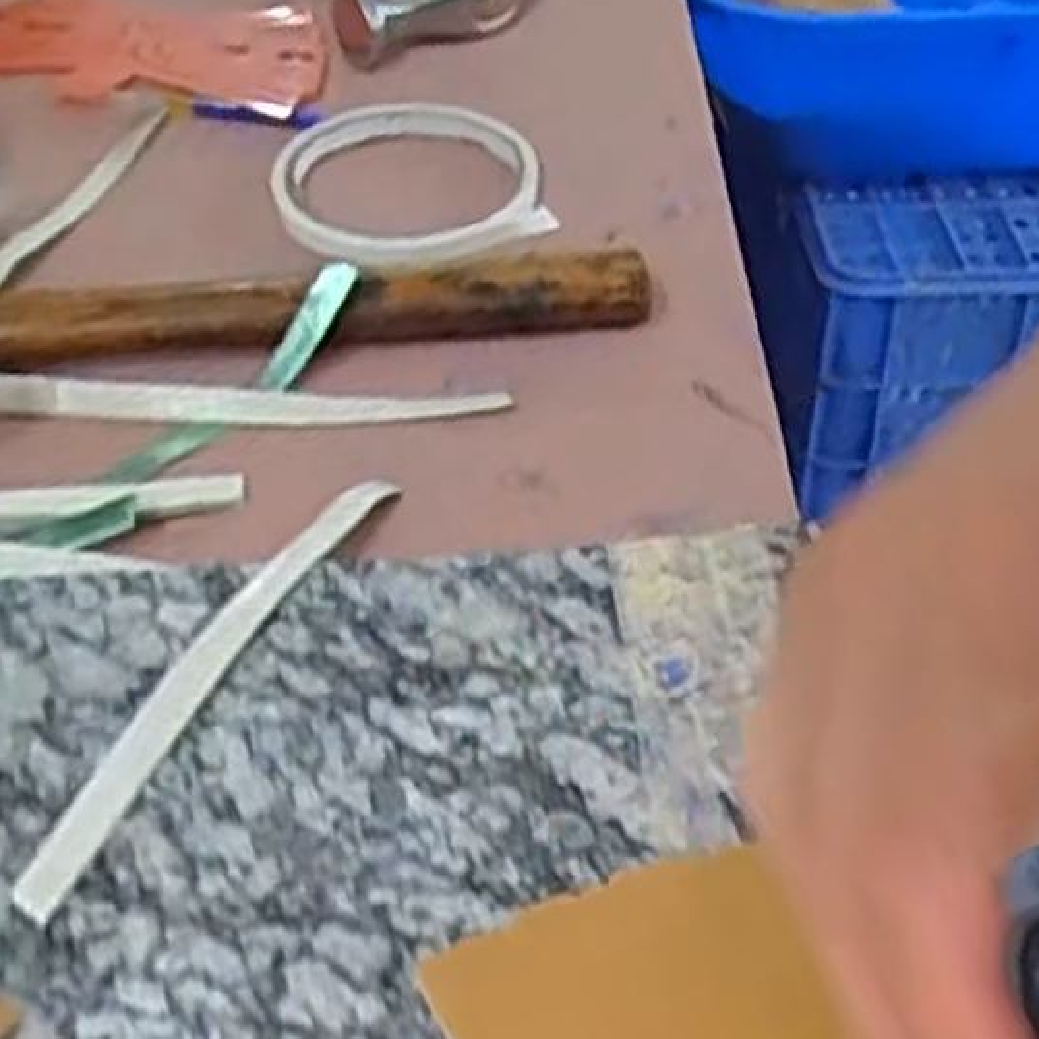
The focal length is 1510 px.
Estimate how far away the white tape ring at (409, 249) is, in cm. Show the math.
Endpoints: (277, 214), (534, 149)
Physical size ~ 8.8 cm
Size in pixels = sqrt((534 - 277)**2 + (214 - 149)**2) = 265 px
Depth = focal length * physical size / size in pixels = 1510 * 8.8 / 265 = 50.1 cm
